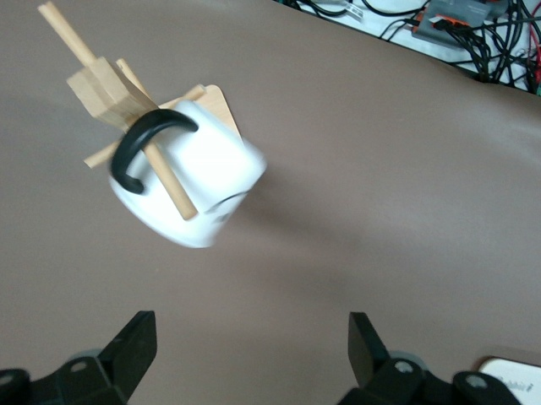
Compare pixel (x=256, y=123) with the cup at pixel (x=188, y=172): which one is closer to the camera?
cup at pixel (x=188, y=172)
